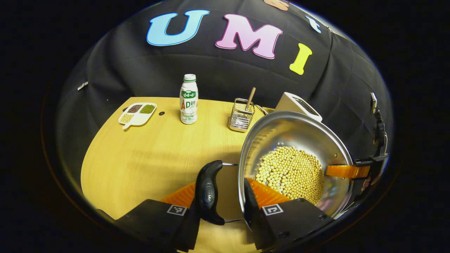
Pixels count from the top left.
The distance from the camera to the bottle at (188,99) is 13.5 inches.
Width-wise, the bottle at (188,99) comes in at 2.4 inches.
